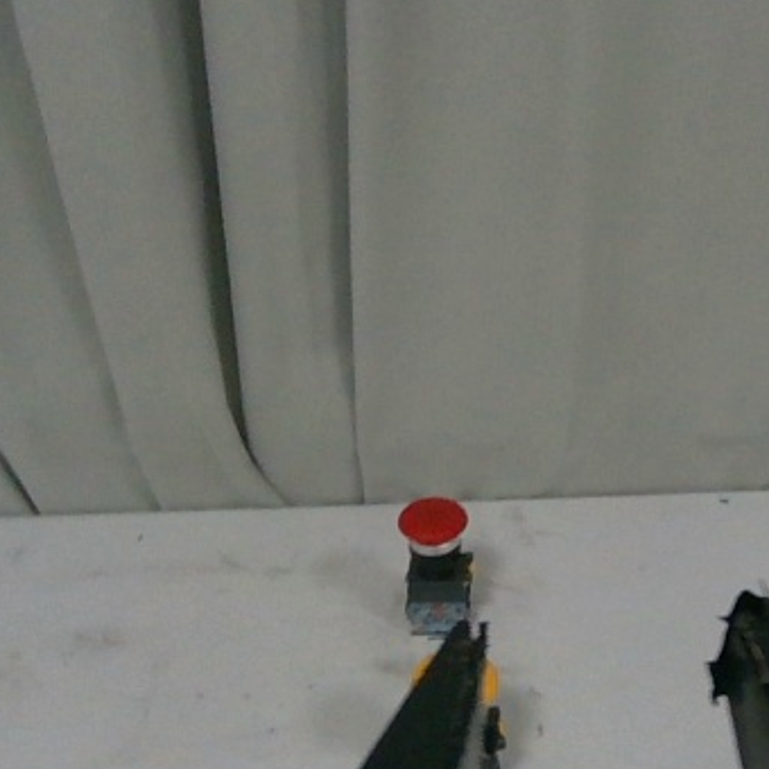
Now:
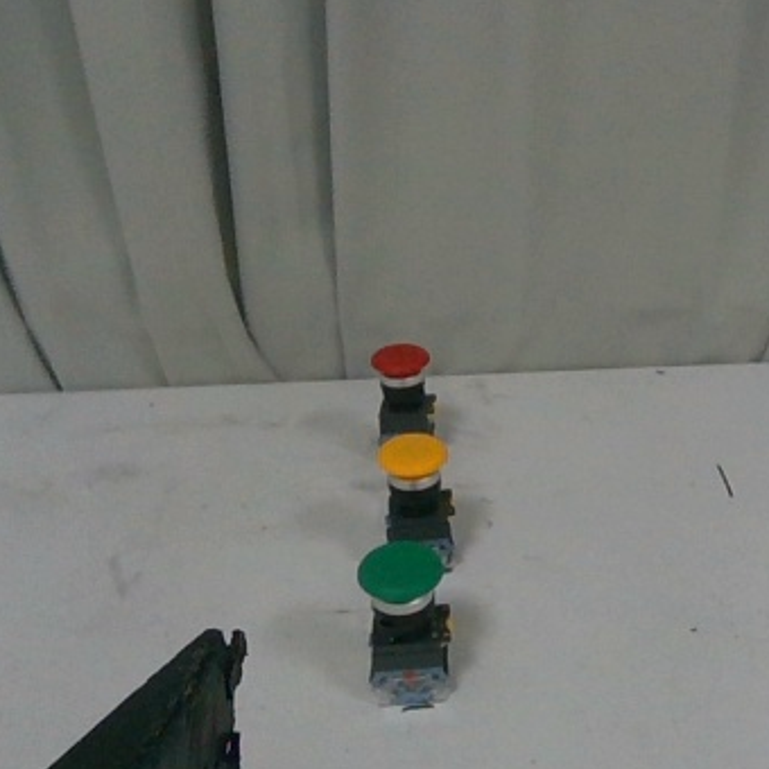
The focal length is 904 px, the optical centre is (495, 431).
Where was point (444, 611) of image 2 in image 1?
out of view
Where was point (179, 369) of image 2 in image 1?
[172, 494]
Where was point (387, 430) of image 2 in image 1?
[417, 601]
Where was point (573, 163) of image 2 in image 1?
[638, 282]
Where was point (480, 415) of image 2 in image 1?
[520, 562]
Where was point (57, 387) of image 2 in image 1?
[33, 511]
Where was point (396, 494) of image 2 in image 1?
hidden
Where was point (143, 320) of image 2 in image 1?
[130, 445]
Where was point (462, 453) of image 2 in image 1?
[502, 616]
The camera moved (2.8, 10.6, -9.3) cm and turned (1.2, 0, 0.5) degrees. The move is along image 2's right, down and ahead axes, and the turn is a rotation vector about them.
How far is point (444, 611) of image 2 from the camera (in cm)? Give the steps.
Same point in image 1: out of view, so can't triangulate
Depth ≈ 42.5 cm
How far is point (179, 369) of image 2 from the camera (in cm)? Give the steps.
Same point in image 1: (172, 494)
Lens distortion: small
Corrected for the turn = (172, 494) rotated by (-1.2, 0, -0.5) degrees = (172, 516)
Disparity in y = 516 - 369 = 147 px
Pixels from centre = 516 - 431 = 85 px
Depth = (focal length * move down - pixels from centre * move ahead) / disparity = (904 * 10.6 - 85 * (-9.3)) / 147 = (9582.4 - (-790.5)) / 147 = 10372.9 / 147 = 70.6 cm
